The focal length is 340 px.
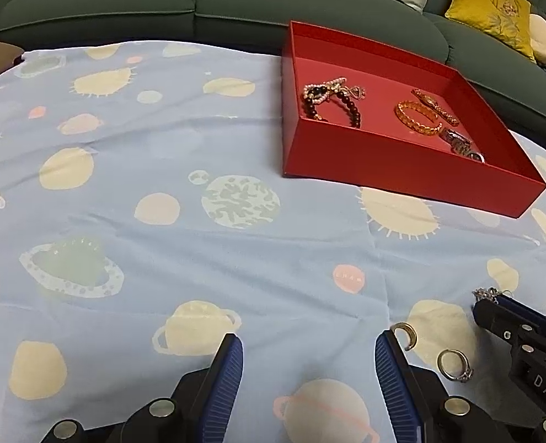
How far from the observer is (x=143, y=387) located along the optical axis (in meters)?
0.14

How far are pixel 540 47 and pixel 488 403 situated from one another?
5.115 feet

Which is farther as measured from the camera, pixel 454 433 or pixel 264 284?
pixel 264 284

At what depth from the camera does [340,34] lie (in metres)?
0.37

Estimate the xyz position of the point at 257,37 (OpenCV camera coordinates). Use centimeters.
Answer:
(-5.2, -48.4, 80.7)

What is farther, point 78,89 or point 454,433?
point 78,89

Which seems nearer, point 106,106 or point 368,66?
point 106,106

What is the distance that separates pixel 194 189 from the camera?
227 millimetres

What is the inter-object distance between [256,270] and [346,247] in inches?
2.41

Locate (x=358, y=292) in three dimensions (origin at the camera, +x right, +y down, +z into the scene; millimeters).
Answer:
(50, 41, 194)

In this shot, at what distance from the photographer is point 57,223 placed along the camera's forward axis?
190 mm

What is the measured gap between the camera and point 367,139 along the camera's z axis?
0.721 feet

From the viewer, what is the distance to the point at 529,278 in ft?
0.74

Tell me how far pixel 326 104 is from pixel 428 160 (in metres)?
0.14

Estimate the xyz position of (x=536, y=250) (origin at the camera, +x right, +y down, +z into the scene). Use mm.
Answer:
(245, 21, 250)

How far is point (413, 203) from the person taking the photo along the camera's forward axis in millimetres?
255

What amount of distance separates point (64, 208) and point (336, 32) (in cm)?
35.4

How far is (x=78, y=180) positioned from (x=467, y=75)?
39.41 inches

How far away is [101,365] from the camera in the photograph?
141 millimetres

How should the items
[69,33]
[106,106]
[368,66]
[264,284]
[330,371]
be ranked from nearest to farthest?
[330,371]
[264,284]
[106,106]
[368,66]
[69,33]

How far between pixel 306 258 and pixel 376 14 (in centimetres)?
88.5

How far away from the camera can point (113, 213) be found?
0.20 m

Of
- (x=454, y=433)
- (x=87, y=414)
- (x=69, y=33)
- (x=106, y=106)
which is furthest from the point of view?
(x=69, y=33)
